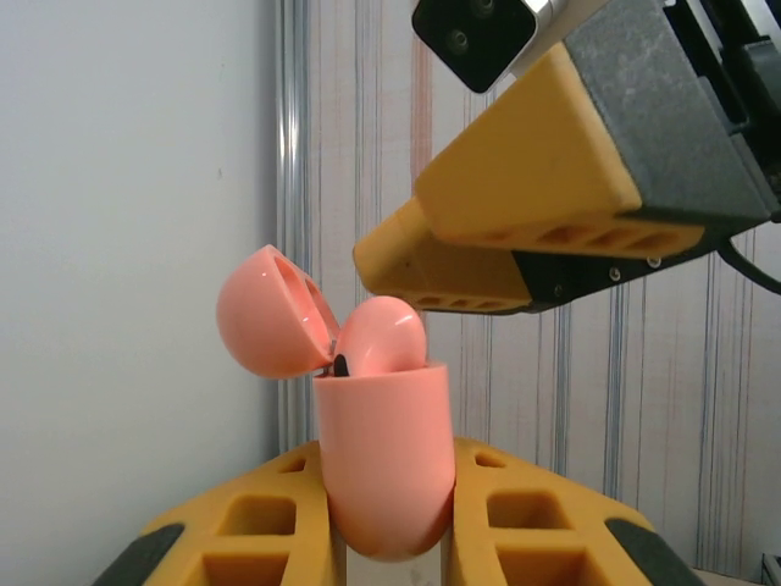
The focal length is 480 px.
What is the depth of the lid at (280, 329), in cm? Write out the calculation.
Actual size ≈ 2.0 cm
Opposite edges: (239, 268), (308, 371)
Apparent size = sqrt((308 - 239)^2 + (371 - 268)^2) = 124 px
Depth = focal length * actual size / apparent size = 480 * 2.0 / 124 = 7.7 cm
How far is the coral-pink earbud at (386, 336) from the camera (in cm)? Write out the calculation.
Actual size ≈ 1.4 cm
Opposite edges: (338, 336), (425, 336)
Apparent size = 425 - 338 = 87 px
Depth = focal length * actual size / apparent size = 480 * 1.4 / 87 = 7.7 cm
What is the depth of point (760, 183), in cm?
10.4
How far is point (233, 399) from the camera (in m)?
0.859
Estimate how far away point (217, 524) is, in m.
0.068
